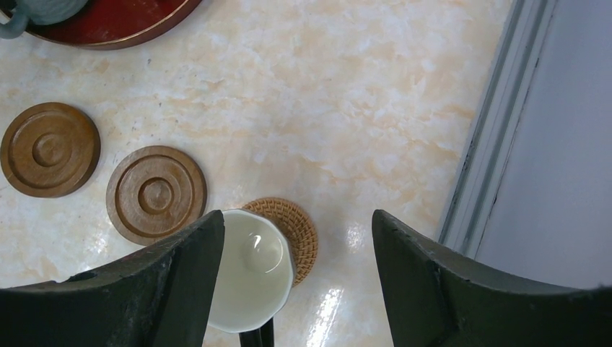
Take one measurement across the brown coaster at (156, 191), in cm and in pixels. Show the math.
Physical size ≈ 11.1 cm
Opposite edges: (109, 214), (199, 169)
Size in the image = √((199 − 109)² + (214 − 169)²) = 101 px
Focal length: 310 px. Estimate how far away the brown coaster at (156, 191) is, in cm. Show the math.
Distance from the camera = focal length × physical size / size in the image = 310 × 11.1 / 101 = 34.1 cm
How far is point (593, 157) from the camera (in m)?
0.296
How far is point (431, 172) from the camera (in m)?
0.339
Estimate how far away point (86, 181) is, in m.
0.351
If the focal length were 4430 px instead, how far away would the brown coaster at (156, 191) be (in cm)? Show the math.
Distance from the camera = focal length × physical size / size in the image = 4430 × 11.1 / 101 = 486.9 cm
